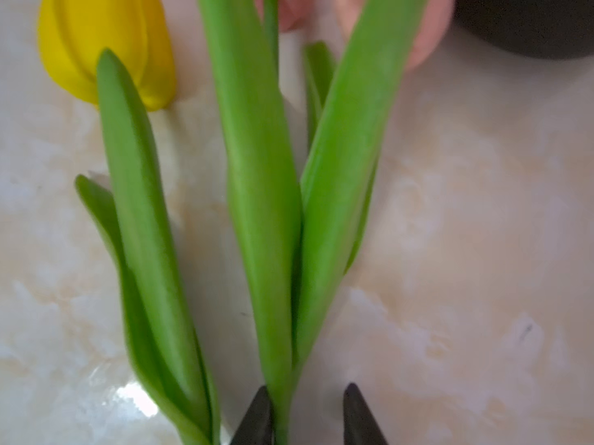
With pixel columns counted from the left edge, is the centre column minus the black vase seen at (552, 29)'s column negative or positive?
negative

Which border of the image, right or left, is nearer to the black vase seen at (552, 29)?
right

